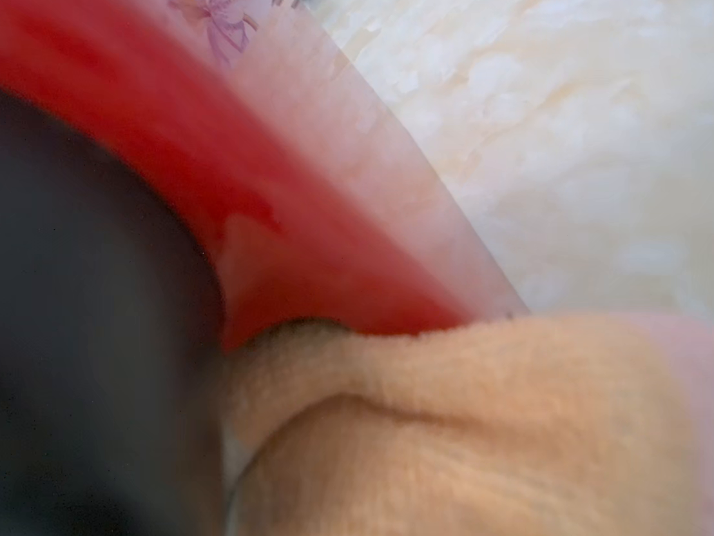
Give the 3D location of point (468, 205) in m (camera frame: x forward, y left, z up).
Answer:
(0.213, -0.049, 0.028)

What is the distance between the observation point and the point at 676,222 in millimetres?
168

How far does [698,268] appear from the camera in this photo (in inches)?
6.25

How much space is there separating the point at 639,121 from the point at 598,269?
6.3cm

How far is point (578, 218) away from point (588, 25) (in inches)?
3.99

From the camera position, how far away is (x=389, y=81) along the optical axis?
0.940ft

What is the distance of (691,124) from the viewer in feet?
0.593

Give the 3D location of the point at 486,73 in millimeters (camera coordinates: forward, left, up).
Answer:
(245, -67, 98)

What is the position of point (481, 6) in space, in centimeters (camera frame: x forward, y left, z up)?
(27.3, -7.2, 14.8)

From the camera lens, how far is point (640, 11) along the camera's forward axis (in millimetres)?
214

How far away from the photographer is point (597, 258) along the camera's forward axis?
174mm

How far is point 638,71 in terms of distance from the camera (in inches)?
7.90

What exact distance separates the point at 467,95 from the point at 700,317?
0.144 m

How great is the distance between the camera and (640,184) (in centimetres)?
17.9

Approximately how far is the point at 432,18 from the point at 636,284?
21.0 cm

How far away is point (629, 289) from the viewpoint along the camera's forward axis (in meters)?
0.165

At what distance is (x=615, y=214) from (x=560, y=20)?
0.372 ft

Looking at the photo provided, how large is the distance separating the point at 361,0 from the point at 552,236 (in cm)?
26.5
